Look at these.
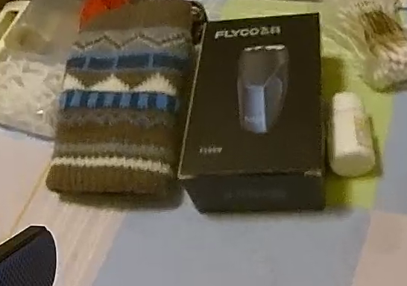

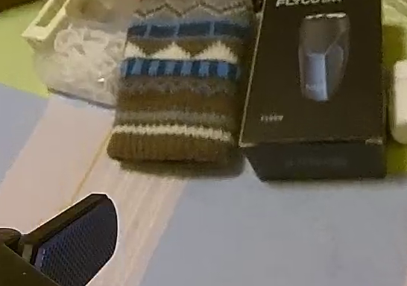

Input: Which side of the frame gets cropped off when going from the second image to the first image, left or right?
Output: left
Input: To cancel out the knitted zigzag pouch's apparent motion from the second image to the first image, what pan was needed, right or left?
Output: left
